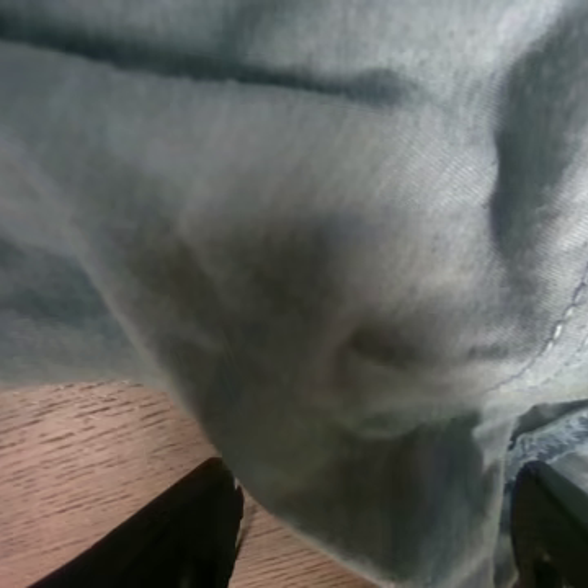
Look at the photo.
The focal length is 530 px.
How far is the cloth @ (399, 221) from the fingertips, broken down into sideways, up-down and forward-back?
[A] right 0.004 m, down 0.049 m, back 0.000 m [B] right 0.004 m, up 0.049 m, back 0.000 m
[B]
